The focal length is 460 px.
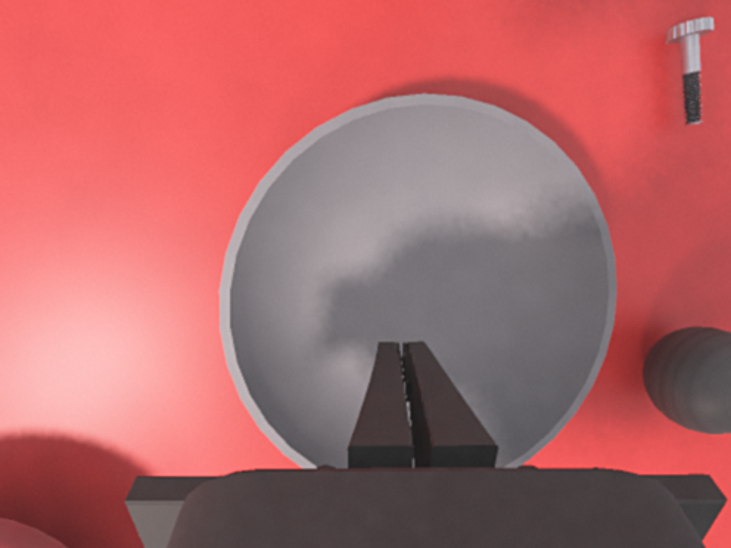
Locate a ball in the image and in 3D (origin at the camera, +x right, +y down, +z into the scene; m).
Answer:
(696, 379), at (0.115, 0.037, 0.162)

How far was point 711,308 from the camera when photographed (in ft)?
0.647

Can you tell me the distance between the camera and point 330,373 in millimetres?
165

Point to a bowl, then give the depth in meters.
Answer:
(417,262), 0.168 meters

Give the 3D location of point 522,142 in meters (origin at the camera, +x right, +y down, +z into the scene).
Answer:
(0.050, -0.042, 0.148)

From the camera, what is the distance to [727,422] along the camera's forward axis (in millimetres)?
161

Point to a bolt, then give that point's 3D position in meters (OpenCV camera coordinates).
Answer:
(690, 62), at (0.119, -0.077, 0.171)

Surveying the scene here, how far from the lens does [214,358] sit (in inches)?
6.42

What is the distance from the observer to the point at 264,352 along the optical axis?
0.149 m

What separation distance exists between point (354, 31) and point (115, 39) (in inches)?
3.00

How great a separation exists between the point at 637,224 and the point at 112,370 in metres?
0.204

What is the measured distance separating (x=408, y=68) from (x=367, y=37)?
0.057ft

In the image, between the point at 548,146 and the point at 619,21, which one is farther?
the point at 619,21

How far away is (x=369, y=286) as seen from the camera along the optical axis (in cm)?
16.6

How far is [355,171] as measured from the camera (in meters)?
0.152

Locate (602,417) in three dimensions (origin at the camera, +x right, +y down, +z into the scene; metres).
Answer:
(0.099, 0.060, 0.194)

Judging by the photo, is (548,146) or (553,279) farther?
(553,279)

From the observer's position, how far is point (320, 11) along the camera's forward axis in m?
0.155

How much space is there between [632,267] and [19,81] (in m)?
0.226
